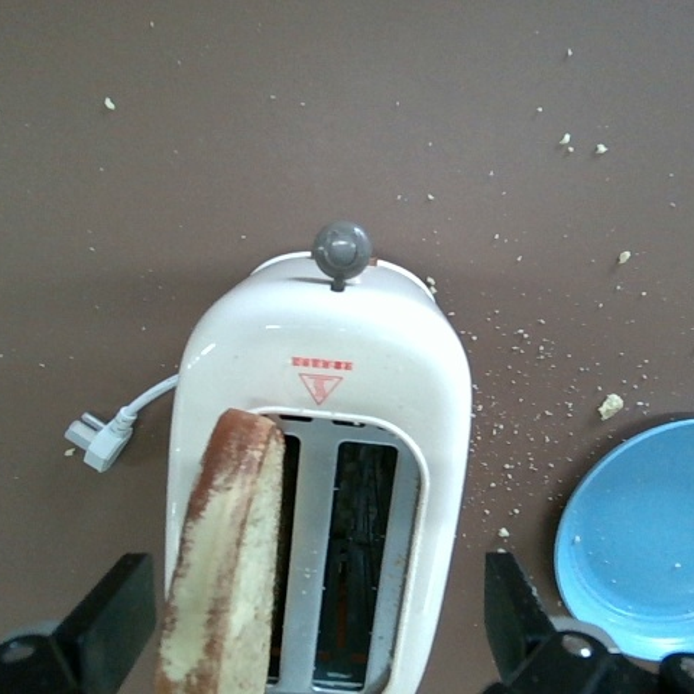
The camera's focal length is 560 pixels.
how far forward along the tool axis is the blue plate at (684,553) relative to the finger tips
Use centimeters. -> 24.7 cm.
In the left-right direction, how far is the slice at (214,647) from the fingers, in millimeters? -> 28 mm to the left.
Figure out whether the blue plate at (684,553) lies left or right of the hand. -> Right.
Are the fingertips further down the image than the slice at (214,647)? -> No.
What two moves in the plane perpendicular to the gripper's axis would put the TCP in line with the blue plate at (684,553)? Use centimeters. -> 25.7 cm to the right, then 11.0 cm down.
